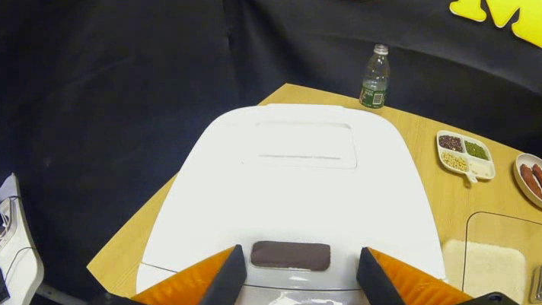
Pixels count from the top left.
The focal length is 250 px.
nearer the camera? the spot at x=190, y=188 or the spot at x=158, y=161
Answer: The spot at x=190, y=188.
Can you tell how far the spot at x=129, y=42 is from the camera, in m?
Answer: 0.520m.
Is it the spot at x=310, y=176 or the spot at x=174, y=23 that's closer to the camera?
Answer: The spot at x=310, y=176.
